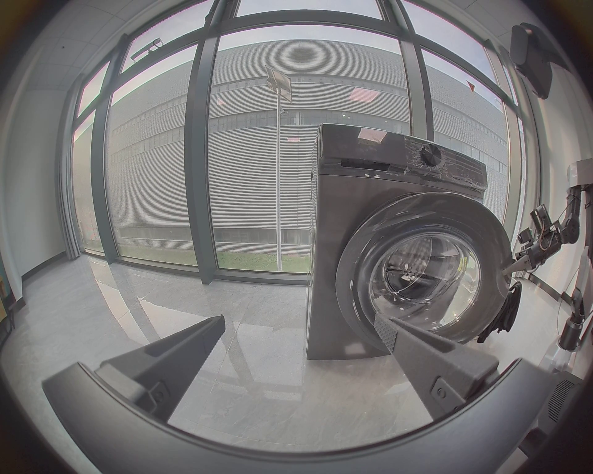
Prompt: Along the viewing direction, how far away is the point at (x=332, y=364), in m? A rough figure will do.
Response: 0.55 metres.

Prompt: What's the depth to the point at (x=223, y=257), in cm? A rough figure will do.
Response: 118 centimetres.

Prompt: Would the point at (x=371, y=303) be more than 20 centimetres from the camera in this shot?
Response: Yes.

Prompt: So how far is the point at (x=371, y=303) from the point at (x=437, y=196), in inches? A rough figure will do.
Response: 14 inches.

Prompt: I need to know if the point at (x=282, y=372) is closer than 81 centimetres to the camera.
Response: Yes.

